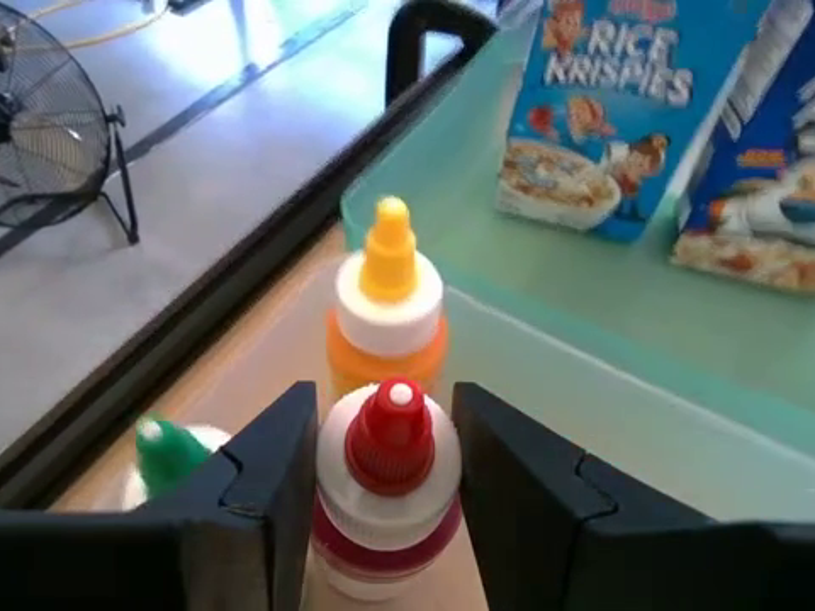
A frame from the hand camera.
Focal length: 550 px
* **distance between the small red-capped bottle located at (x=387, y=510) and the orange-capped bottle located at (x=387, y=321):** 6cm
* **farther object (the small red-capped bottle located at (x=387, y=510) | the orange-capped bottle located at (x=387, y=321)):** The orange-capped bottle
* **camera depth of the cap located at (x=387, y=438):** 8cm
